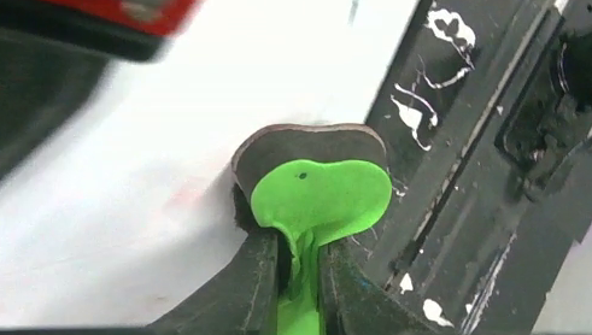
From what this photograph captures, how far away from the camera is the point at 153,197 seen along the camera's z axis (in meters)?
0.119

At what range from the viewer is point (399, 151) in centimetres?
36.0

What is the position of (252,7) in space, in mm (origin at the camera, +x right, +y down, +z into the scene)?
(-8, -29, 96)

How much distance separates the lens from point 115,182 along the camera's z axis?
110mm

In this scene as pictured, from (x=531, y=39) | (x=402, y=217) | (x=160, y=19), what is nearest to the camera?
(x=160, y=19)

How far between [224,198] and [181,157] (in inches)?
0.82

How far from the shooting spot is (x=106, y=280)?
129mm

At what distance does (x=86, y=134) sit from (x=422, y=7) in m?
0.077

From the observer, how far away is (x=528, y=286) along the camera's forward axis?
1.291ft

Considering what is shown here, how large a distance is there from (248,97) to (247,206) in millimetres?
36

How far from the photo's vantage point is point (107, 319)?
0.454 feet

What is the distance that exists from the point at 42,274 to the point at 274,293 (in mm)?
53

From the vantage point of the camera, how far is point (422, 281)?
365mm

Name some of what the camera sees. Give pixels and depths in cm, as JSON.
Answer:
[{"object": "whiteboard", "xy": [165, 110], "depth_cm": 10.4}]

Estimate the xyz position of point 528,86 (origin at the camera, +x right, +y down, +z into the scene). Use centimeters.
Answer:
(18.0, -6.3, 39.9)

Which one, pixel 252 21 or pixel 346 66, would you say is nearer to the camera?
pixel 252 21

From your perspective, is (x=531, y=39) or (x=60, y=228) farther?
(x=531, y=39)

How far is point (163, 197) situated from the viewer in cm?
12.0
